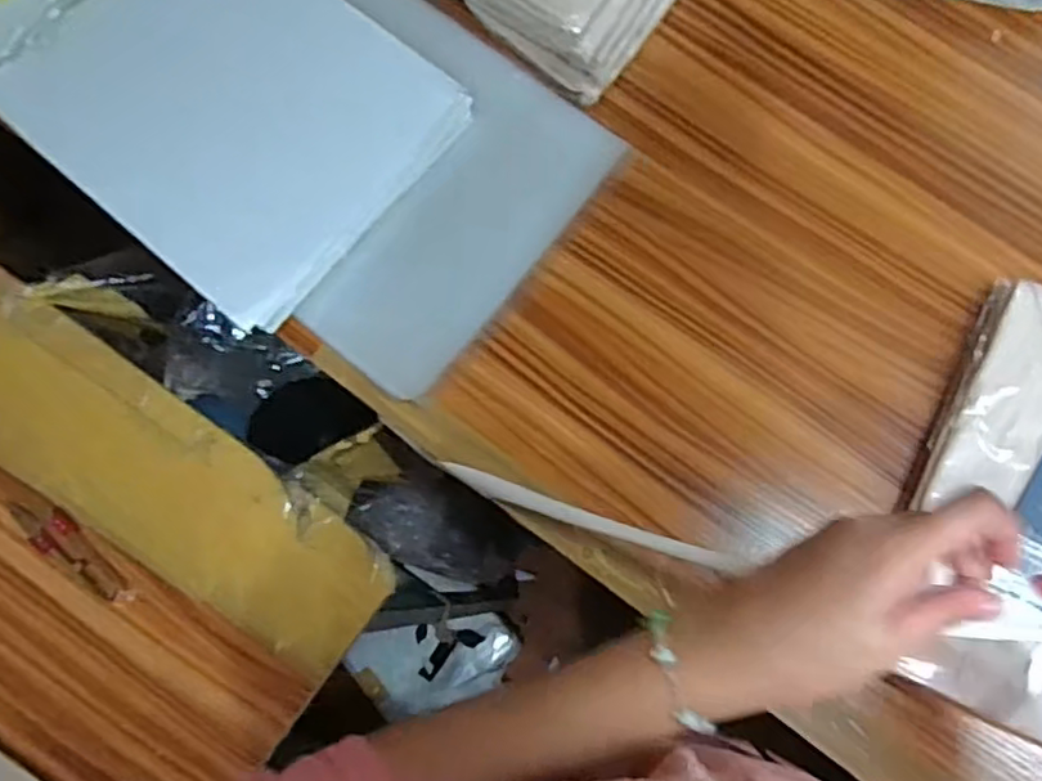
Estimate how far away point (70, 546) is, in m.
0.53
